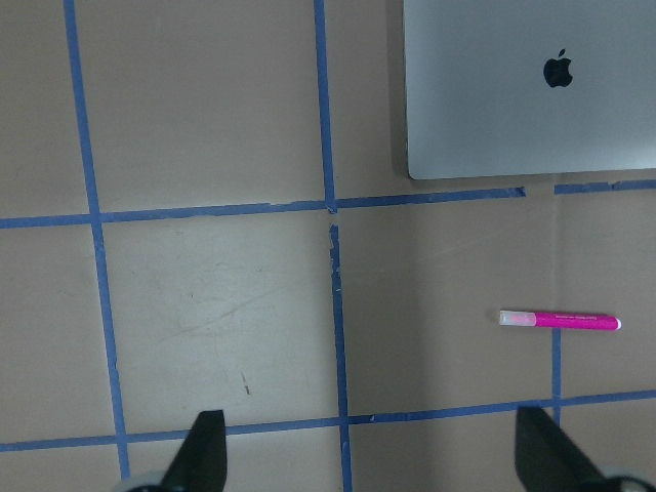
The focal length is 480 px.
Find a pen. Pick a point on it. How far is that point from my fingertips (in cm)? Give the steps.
Where the fingertips would meet: at (367, 418), depth ≈ 16.0 cm
Pen: at (561, 321), depth ≈ 51.7 cm
Ahead = object depth - fingertip depth = 51.7 - 16.0 = 35.7 cm
Right of the fingertips ≈ 23.8 cm
Down from the fingertips ≈ 2.2 cm
Distance = sqrt(ahead^2 + right^2 + down^2) = sqrt(35.7^2 + 23.8^2 + 2.2^2) = 43.0 cm
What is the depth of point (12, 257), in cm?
48.4
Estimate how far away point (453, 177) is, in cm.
49.1
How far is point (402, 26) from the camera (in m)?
0.475
